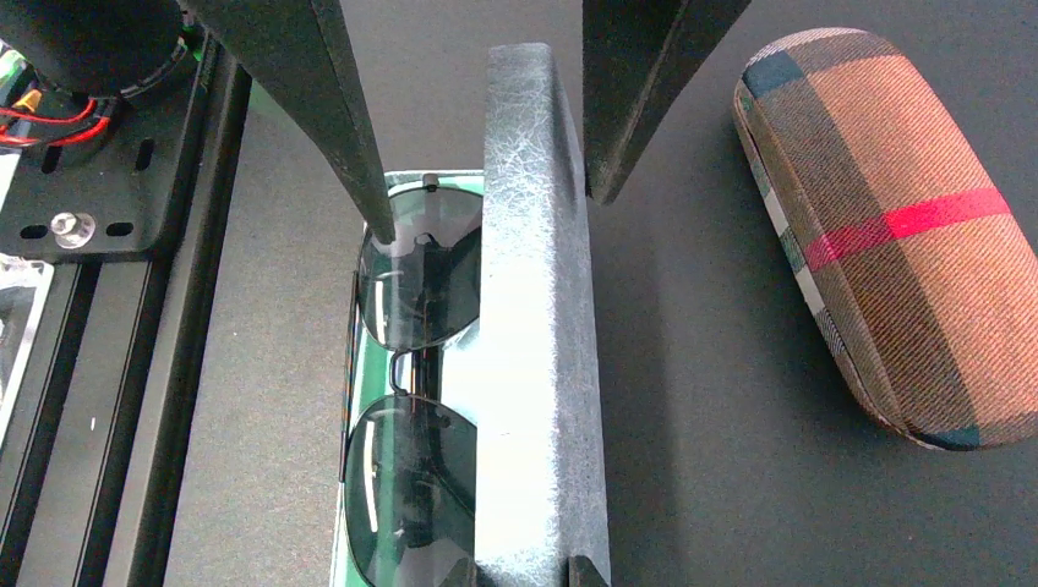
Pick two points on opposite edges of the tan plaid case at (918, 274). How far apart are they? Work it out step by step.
Real size ≈ 15.4 cm
Edge pixels: (801, 33), (1001, 443)
Apparent size = sqrt((1001 - 801)^2 + (443 - 33)^2) = 456 px
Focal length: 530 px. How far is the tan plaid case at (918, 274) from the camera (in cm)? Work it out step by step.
Depth = focal length * real size / apparent size = 530 * 15.4 / 456 = 17.9 cm
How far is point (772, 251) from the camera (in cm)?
20.5
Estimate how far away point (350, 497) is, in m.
0.16
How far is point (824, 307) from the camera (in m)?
0.18
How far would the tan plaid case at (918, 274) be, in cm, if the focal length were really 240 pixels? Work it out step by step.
Depth = focal length * real size / apparent size = 240 * 15.4 / 456 = 8.1 cm
